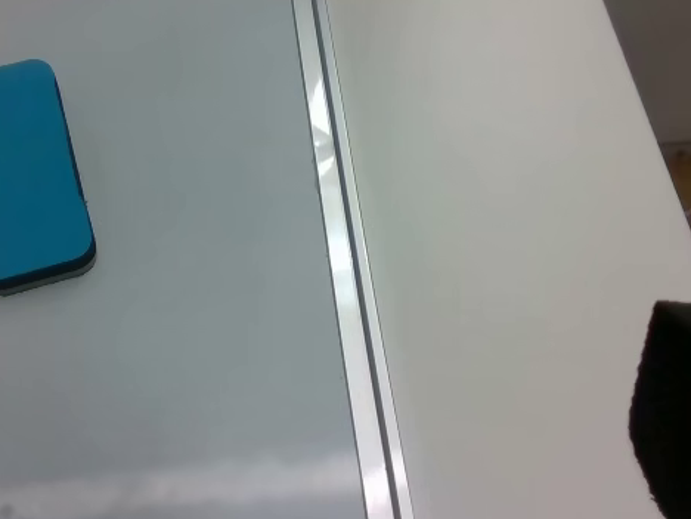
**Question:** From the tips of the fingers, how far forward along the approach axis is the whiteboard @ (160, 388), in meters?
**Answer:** 0.217 m in the pointing direction.

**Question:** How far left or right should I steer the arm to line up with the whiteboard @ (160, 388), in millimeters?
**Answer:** Should be 32 mm left.

